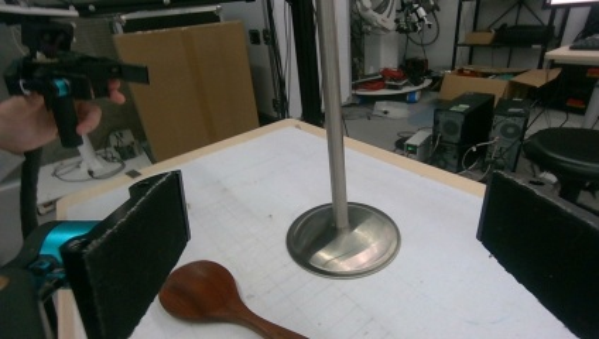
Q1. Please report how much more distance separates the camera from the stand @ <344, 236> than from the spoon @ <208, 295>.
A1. ~0.08 meters.

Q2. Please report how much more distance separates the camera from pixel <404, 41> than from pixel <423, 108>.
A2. ~0.70 meters.

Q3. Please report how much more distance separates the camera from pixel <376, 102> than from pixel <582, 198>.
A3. ~1.70 meters.

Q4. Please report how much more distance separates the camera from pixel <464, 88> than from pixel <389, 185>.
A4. ~2.10 meters.

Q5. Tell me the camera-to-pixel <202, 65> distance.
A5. ~1.92 meters.

